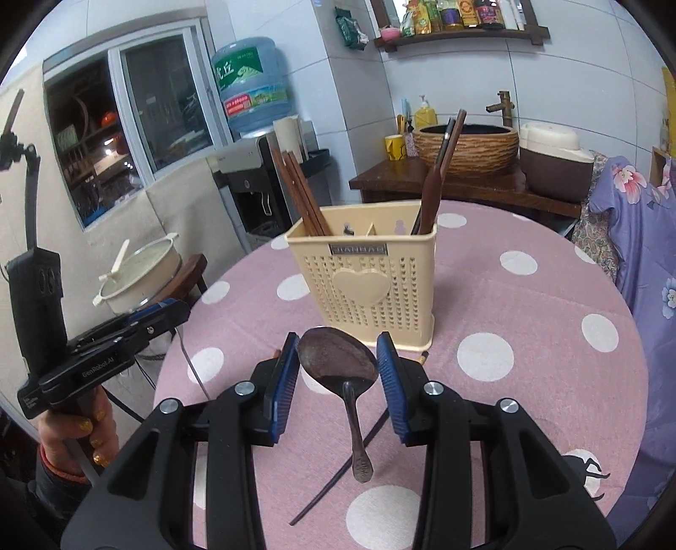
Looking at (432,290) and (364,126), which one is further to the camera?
(364,126)

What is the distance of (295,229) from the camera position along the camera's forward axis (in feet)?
0.869

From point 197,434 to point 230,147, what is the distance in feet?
3.378

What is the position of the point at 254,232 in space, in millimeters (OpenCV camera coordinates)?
(-386, -191, 1139)

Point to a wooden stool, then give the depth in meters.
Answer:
(184, 277), 0.562 meters

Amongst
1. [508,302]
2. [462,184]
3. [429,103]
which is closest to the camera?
[508,302]

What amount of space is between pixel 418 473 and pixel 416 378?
173mm

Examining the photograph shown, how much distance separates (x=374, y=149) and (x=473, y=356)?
0.969 metres

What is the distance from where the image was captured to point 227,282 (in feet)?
1.708

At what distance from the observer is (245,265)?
0.564 metres

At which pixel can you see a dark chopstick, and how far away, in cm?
(338,474), 19.0 cm

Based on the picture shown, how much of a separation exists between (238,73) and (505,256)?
3.214 ft

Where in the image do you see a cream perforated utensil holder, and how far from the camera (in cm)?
[368,281], 24.5 cm

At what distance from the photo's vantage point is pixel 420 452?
0.628 feet

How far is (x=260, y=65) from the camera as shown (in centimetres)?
68.1

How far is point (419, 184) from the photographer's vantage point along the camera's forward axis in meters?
0.750

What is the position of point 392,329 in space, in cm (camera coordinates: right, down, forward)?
(6.1, 6.3, 28.2)

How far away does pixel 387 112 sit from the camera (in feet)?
3.359

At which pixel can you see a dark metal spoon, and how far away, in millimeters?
(338,358), 115 millimeters

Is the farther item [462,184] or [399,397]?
[462,184]

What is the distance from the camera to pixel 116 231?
0.713 meters
